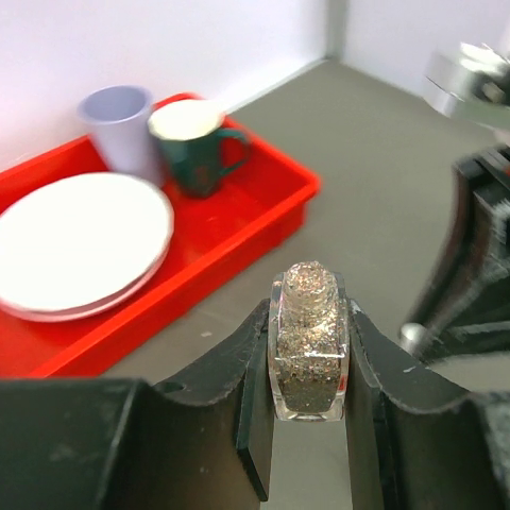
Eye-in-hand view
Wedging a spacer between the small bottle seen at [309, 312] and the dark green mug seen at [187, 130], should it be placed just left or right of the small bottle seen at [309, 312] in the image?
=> left
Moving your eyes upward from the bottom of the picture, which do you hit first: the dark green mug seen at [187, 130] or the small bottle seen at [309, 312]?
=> the small bottle
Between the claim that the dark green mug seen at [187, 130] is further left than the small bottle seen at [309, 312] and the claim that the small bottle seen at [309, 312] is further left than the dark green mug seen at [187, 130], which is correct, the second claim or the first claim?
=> the first claim
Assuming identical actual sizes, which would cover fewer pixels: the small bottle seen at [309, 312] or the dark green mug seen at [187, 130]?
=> the dark green mug
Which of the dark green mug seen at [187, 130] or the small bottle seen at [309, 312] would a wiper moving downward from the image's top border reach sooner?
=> the dark green mug
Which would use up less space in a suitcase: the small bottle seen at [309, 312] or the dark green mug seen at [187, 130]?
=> the small bottle
